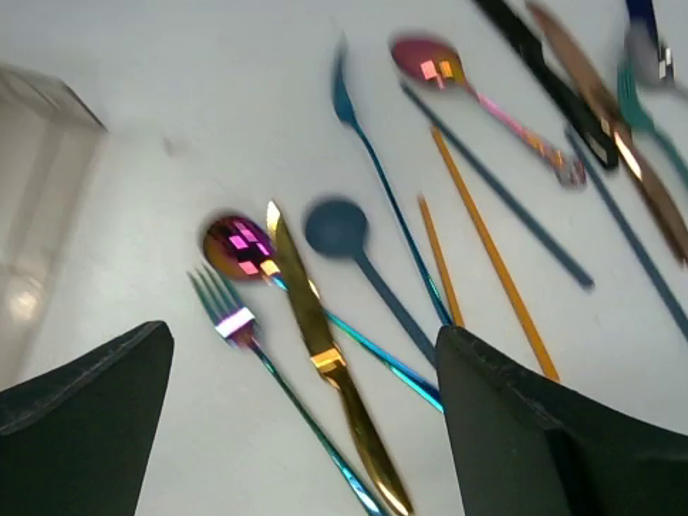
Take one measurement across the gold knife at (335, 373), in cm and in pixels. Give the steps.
Actual span ~ 20.5 cm
Edges: (267, 221), (399, 515)
Apparent span = sqrt((399 - 267)**2 + (515 - 221)**2) = 322 px
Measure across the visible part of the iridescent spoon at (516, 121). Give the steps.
Actual span ~ 15.5 cm
Edges: (396, 37), (584, 169)
Apparent span = sqrt((584 - 396)**2 + (169 - 37)**2) = 230 px
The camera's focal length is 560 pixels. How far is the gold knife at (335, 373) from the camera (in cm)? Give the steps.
Depth = focal length * actual span / apparent span = 560 * 20.5 / 322 = 35.7 cm
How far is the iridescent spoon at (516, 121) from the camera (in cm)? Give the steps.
Depth = focal length * actual span / apparent span = 560 * 15.5 / 230 = 37.7 cm
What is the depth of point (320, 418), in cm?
35.3
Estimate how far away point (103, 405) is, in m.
0.106
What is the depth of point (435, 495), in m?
0.350
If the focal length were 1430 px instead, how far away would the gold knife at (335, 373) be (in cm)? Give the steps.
Depth = focal length * actual span / apparent span = 1430 * 20.5 / 322 = 91.0 cm
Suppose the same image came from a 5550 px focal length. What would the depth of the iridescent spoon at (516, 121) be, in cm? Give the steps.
Depth = focal length * actual span / apparent span = 5550 * 15.5 / 230 = 374.0 cm
